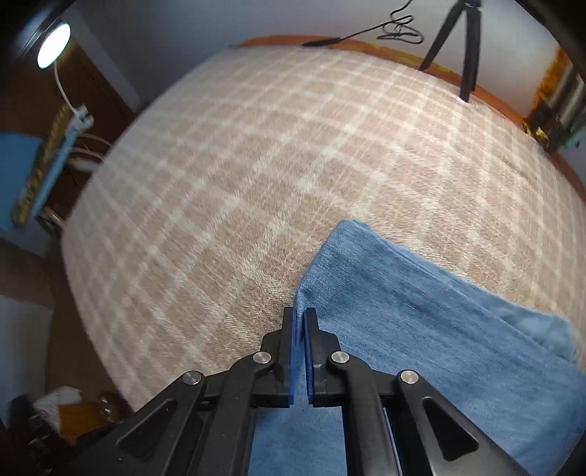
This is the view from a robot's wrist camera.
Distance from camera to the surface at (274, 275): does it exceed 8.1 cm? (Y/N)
Y
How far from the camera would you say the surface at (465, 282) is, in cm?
12.9 cm
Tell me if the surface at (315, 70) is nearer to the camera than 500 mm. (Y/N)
Y
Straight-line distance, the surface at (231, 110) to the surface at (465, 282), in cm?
30.7 cm
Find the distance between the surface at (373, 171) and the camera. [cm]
17.3 cm
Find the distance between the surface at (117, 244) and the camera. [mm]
204 mm
